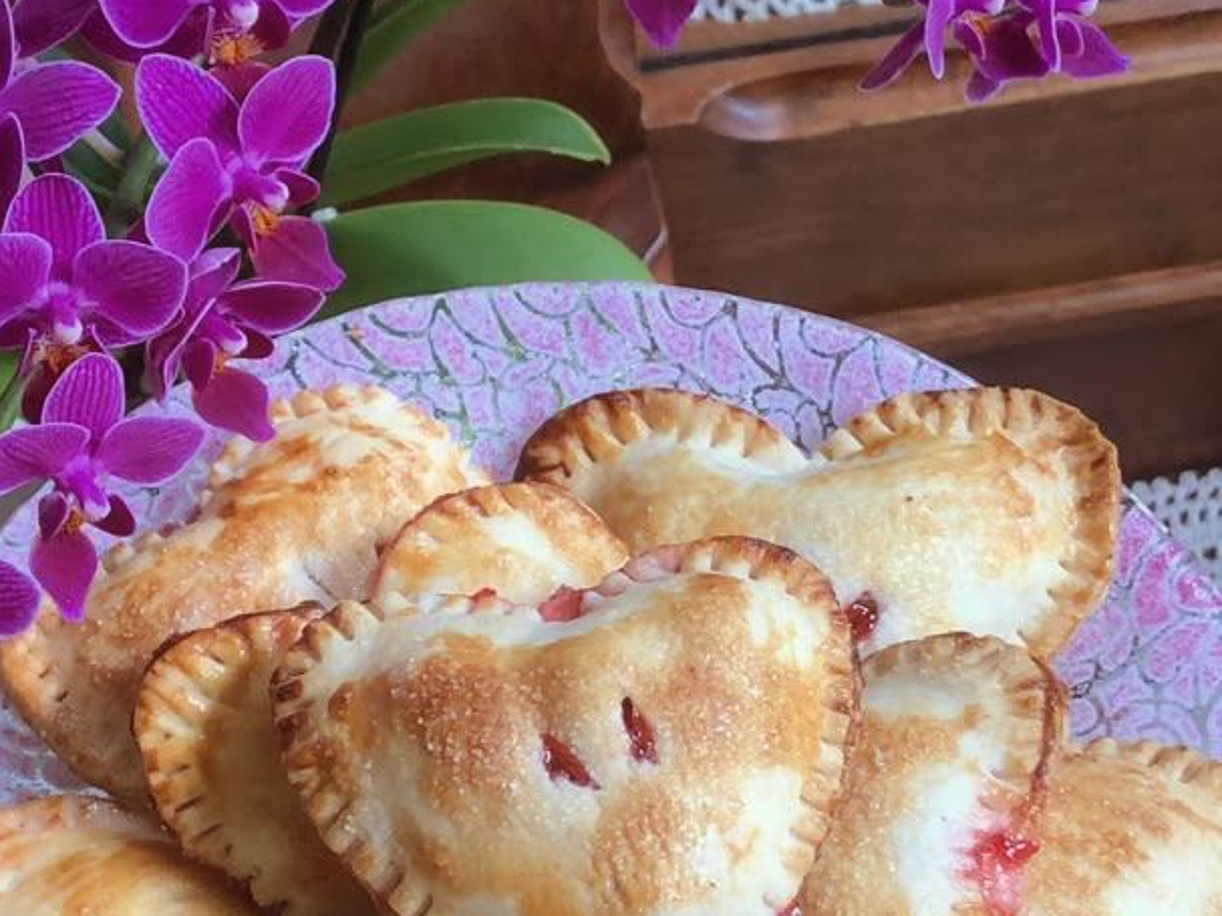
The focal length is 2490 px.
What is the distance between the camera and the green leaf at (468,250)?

53.9 centimetres.

